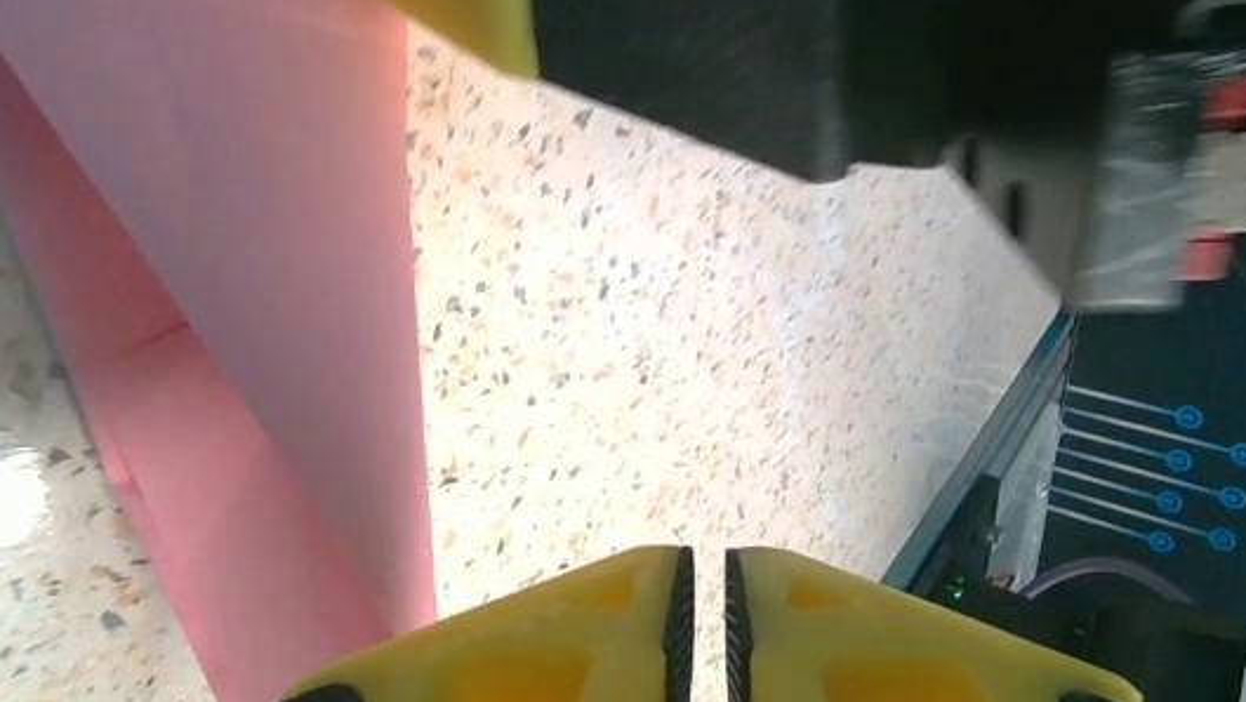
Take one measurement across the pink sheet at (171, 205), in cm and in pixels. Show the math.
True span ≈ 4.9 cm
Endpoints: (7, 205), (407, 207)
Span in pixels = √((407 − 7)² + (207 − 205)²) = 400 px
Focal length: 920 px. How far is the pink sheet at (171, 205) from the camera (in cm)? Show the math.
Distance from the camera = focal length × true span / span in pixels = 920 × 4.9 / 400 = 11.3 cm
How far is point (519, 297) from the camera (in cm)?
15.7
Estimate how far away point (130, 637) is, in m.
0.109
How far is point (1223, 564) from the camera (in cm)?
68.2
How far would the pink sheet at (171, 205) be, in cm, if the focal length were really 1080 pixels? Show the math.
Distance from the camera = focal length × true span / span in pixels = 1080 × 4.9 / 400 = 13.2 cm
